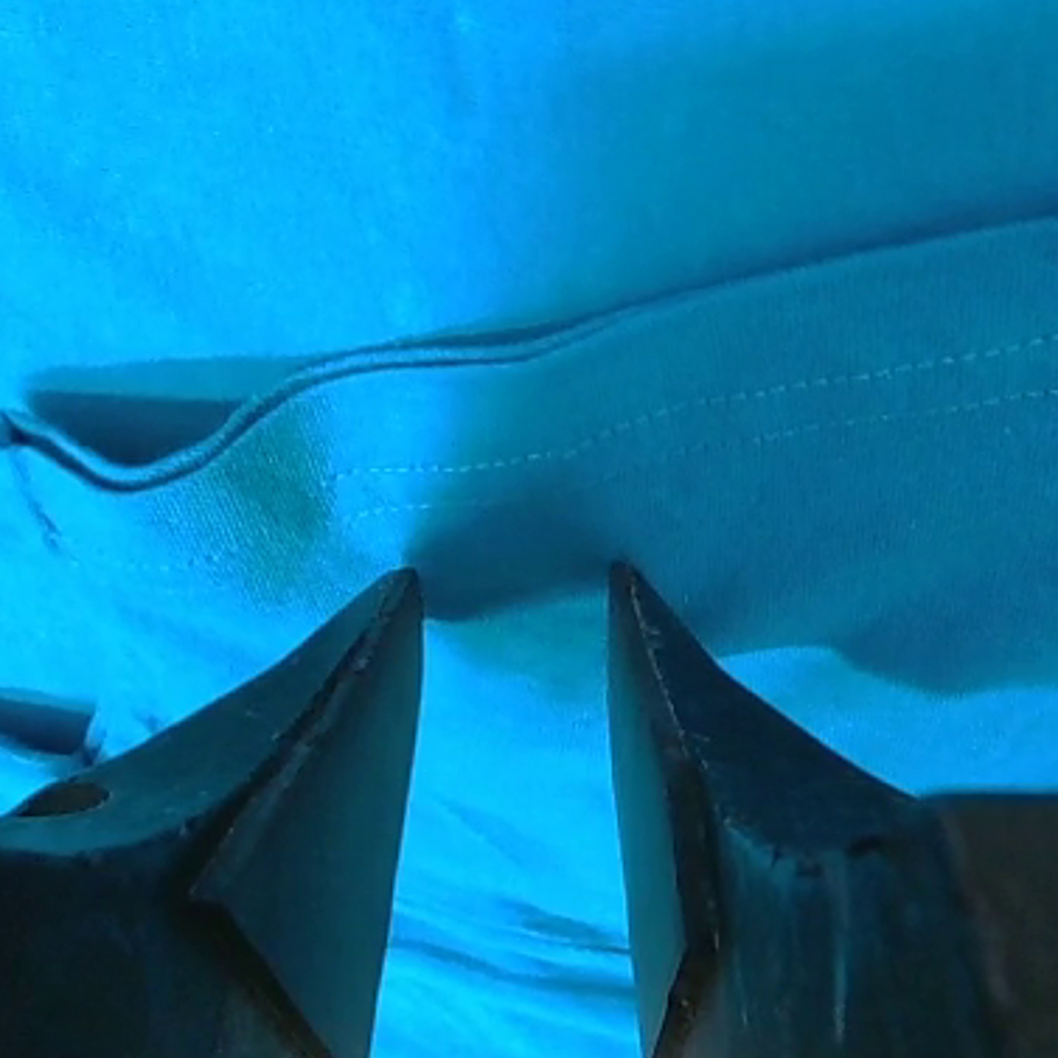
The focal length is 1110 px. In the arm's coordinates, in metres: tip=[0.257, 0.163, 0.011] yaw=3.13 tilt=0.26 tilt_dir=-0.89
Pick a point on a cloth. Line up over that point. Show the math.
Cloth: at (860, 214)
Where the gripper would land: (512, 595)
Offset right in the picture ≈ 0.037 m
Offset up in the picture ≈ 0.057 m
Picture right, in the arm's axes = (cos(yaw), sin(yaw)) = (cos(3.13), sin(3.13)) = (-1.000, 0.012)
Picture up, in the arm's axes = (-sin(yaw), cos(yaw)) = (-0.012, -1.000)
Move = offset right * picture right + offset up * picture up = 0.037 * (-1.000, 0.012) + 0.057 * (-0.012, -1.000) = (-0.038, -0.057) m
New position = tip + move = (0.257, 0.163) + (-0.038, -0.057) = (0.219, 0.106) m
Length of the move = sqrt((-0.038)^2 + (-0.057)^2) = 0.069 m
Lined up before moving (within 0.02 m)? 0.069 >= 0.02, so no
